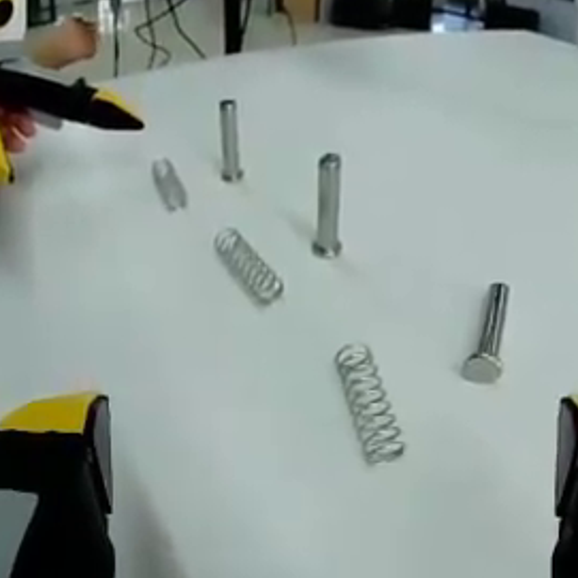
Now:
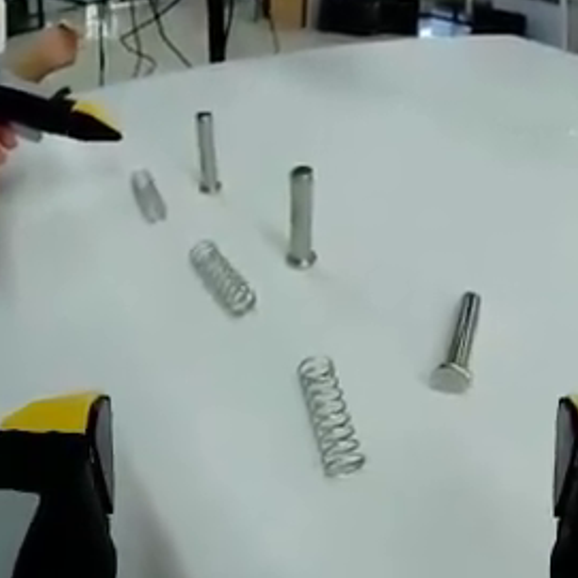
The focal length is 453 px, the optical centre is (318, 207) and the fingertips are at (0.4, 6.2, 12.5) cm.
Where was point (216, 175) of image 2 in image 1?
[238, 164]
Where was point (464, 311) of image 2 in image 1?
[493, 302]
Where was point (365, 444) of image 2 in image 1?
[405, 433]
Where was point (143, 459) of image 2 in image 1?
[145, 457]
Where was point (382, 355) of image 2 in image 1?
[413, 344]
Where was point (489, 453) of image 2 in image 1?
[520, 443]
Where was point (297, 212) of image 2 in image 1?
[324, 201]
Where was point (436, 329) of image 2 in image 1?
[465, 319]
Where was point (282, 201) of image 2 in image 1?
[309, 190]
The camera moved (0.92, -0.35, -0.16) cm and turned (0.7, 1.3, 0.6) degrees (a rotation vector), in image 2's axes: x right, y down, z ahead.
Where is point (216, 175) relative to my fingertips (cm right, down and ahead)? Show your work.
Match in image 1: (238, 164)
Lens distortion: too large to triangulate
Depth ≈ 32.7 cm
Right of the camera = (x − centre x) × depth ÷ focal length = (216 − 318) × 32.7 ÷ 453 = -7.4 cm
Down from the camera = (y − centre y) × depth ÷ focal length = (175 − 207) × 32.7 ÷ 453 = -2.3 cm
Offset = (right, down, depth) − fingertips = (-7.4, -2.3, 32.7) − (0.4, 6.2, 12.5) = (-7.8, -8.5, 20.2) cm
Between the fingers? no
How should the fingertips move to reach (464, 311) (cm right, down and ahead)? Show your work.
Match in image 1: (493, 302)
Lens distortion: too large to triangulate
Depth ≈ 21.4 cm
Right of the camera ≈ 7.3 cm
Down from the camera ≈ 5.2 cm
Offset = (right, down, depth) − fingertips = (7.3, 5.2, 21.4) − (0.4, 6.2, 12.5) = (6.9, -1.0, 8.9) cm
Between the fingers? no
